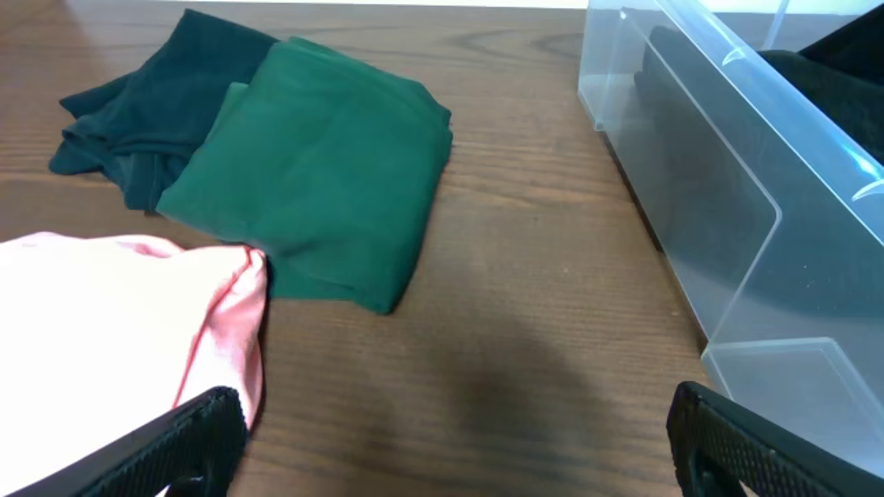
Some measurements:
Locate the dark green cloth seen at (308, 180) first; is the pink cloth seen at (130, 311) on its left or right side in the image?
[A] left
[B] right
A
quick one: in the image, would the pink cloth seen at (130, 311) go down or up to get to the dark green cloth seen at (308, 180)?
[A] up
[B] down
A
